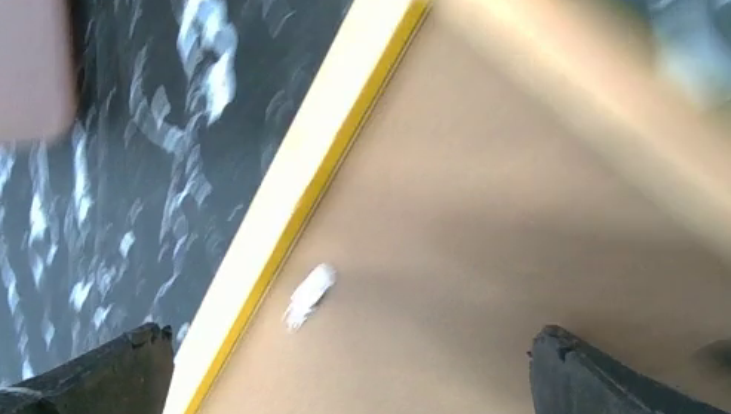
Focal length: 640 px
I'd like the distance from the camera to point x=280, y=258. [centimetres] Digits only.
21.0
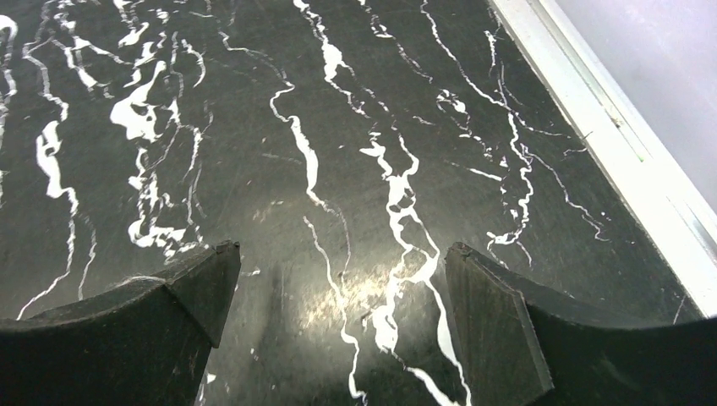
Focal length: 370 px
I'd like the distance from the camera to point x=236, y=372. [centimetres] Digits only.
17.1
